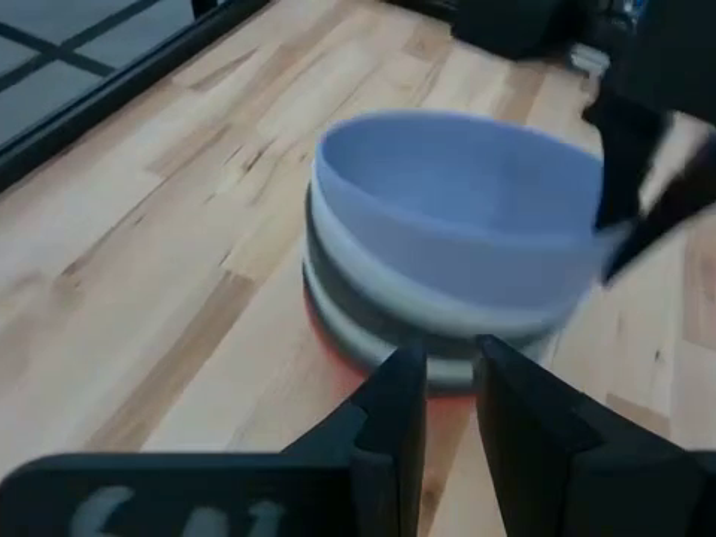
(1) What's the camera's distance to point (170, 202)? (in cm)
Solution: 41.5 cm
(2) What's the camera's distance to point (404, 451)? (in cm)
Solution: 6.0 cm
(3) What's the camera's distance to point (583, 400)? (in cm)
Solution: 7.0 cm
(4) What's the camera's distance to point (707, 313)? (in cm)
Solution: 37.7 cm
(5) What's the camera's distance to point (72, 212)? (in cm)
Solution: 40.1 cm
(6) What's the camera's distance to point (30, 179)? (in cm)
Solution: 41.9 cm
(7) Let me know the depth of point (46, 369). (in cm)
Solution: 32.3 cm
